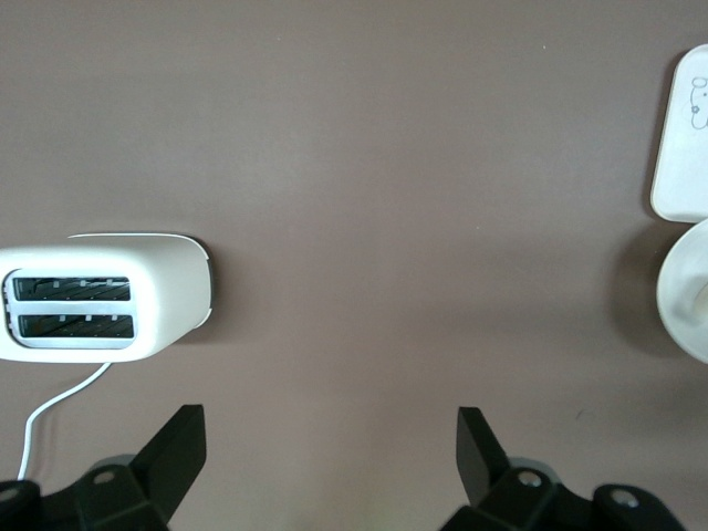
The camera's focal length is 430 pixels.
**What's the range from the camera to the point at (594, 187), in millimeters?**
569 millimeters.

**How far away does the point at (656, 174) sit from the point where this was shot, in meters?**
0.56 meters.

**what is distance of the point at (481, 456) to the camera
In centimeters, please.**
12 centimeters.

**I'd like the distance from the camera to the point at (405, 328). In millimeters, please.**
605 millimeters.

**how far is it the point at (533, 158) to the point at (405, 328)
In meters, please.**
0.29 meters.

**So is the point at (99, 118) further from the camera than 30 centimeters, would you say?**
Yes.

